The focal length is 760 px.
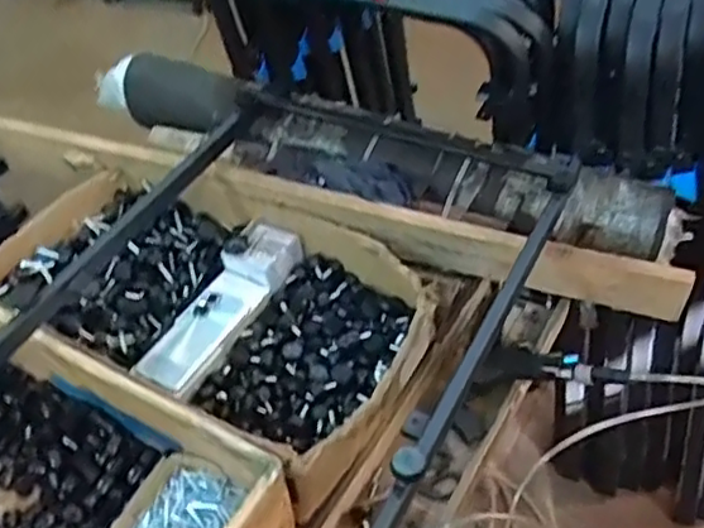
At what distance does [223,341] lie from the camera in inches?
40.05

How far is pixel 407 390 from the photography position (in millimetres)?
996

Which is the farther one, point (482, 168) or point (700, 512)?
point (700, 512)

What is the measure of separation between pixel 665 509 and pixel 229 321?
1054 millimetres

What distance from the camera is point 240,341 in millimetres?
1017

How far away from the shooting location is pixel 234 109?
3.956 feet

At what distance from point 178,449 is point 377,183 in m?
0.443

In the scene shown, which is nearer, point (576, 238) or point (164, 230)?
point (576, 238)

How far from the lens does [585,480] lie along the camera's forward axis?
1585 millimetres

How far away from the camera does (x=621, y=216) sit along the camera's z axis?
38.36 inches

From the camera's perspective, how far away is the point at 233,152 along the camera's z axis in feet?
4.097

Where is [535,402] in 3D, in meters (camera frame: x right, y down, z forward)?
(0.400, 0.302, 1.640)

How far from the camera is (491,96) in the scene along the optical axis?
1.067m

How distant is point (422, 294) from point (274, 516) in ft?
1.080

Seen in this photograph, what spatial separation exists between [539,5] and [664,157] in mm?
274

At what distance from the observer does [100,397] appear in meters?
0.919

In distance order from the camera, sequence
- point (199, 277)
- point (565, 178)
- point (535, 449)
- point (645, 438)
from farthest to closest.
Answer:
point (535, 449), point (645, 438), point (199, 277), point (565, 178)

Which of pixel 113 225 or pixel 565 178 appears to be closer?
pixel 565 178

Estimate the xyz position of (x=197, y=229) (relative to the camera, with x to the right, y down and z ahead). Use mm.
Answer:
(-236, -53, 1161)

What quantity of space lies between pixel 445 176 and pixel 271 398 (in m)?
0.395

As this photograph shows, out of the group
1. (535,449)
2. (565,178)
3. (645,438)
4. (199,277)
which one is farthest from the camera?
(535,449)

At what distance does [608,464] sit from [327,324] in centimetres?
80.5

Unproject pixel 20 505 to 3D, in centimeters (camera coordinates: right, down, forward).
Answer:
(-39.8, 29.1, 91.5)
